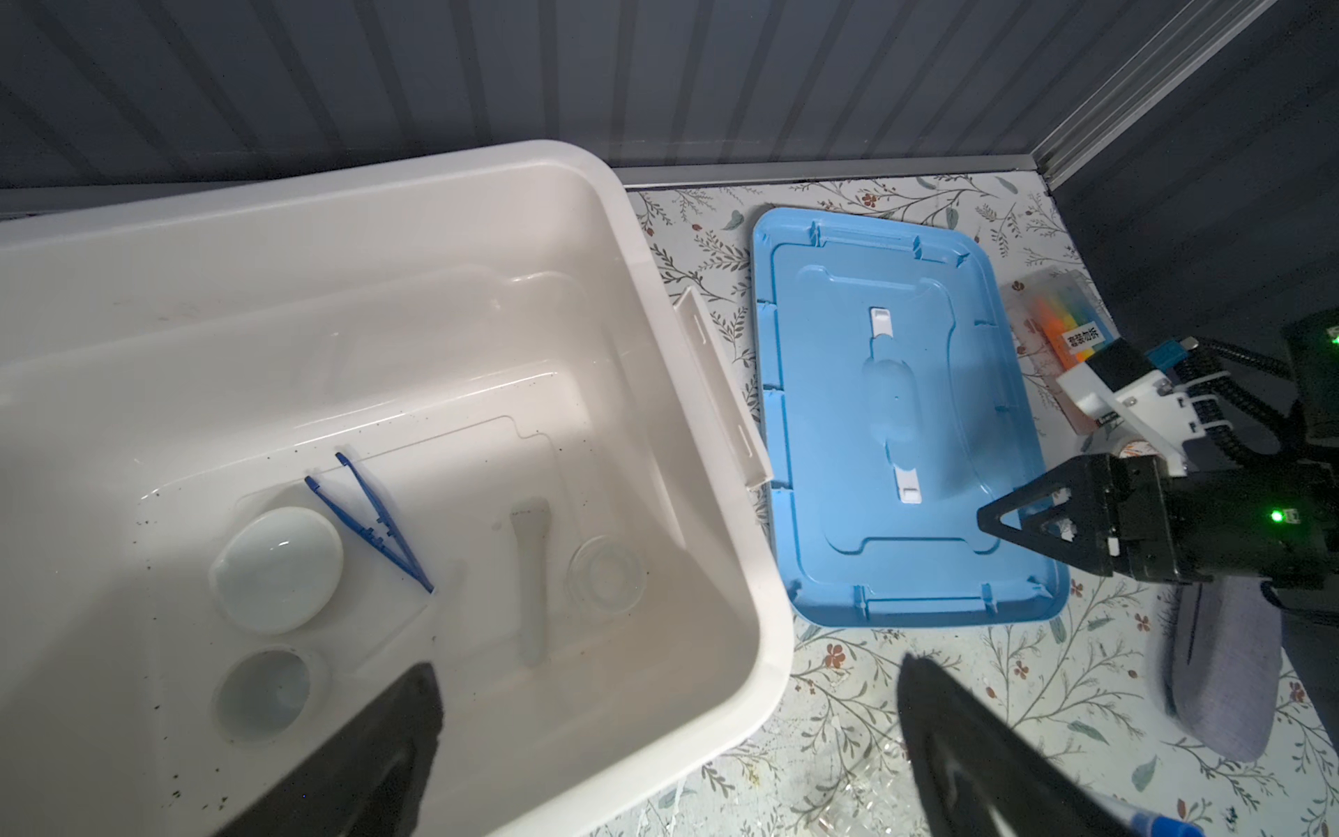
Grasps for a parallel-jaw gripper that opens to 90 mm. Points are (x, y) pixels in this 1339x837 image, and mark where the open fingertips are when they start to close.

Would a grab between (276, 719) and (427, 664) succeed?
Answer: No

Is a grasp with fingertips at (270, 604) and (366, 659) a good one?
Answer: No

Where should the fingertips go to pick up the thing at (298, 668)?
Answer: [[227, 661], [332, 725]]

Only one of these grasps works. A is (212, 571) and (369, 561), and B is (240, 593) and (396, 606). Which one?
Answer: A

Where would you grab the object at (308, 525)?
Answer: [[224, 626], [349, 508]]

